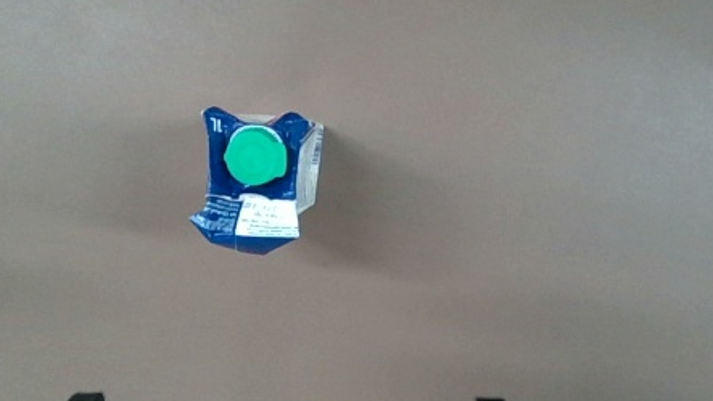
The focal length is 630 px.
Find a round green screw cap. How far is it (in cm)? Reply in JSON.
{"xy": [256, 152], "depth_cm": 34.3}
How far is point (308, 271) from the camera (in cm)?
54.9
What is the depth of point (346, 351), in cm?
55.4
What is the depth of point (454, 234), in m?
0.544
